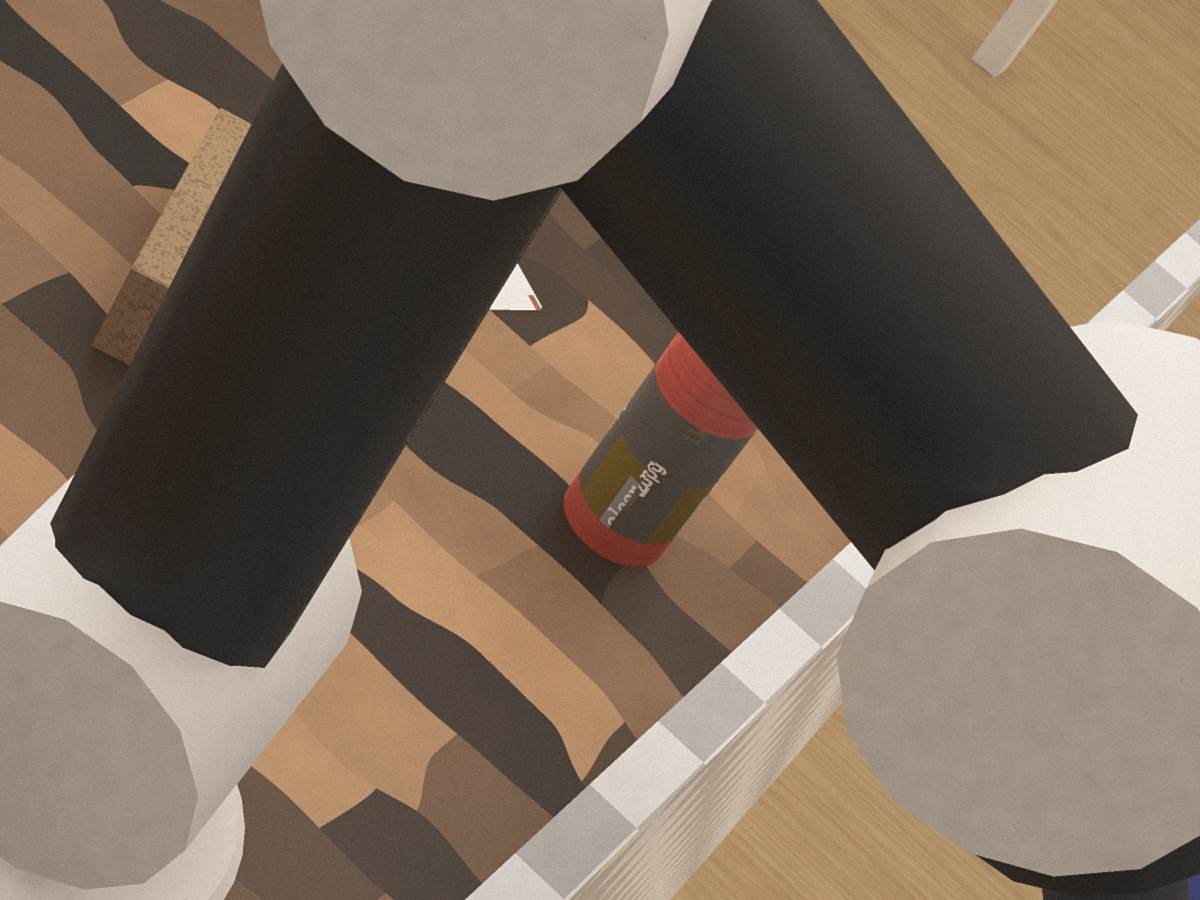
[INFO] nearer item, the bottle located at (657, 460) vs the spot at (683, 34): The spot at (683, 34)
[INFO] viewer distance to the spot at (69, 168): 112.5 cm
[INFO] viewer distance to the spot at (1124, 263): 328.7 cm
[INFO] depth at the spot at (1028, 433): 63.9 cm
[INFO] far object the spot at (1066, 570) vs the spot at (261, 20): The spot at (261, 20)
